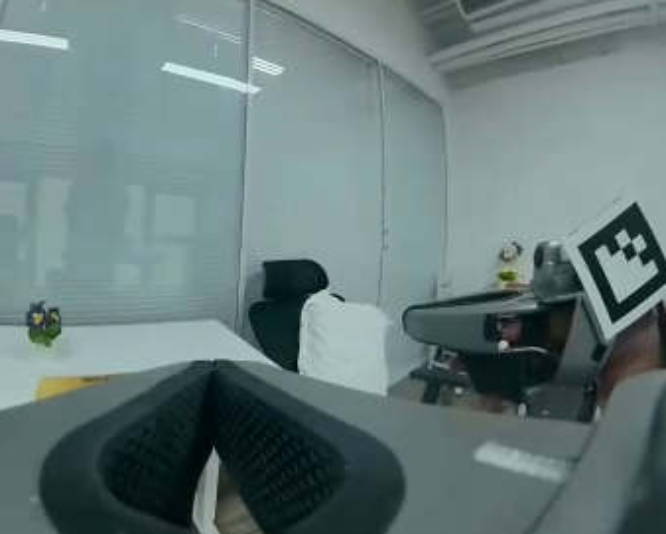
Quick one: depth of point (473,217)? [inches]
112.3 inches

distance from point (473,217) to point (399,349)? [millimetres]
1379 millimetres

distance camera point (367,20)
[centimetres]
182.1 centimetres

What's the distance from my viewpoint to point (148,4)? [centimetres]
74.0 centimetres

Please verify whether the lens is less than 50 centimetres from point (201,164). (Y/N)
N

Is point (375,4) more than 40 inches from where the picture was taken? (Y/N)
Y

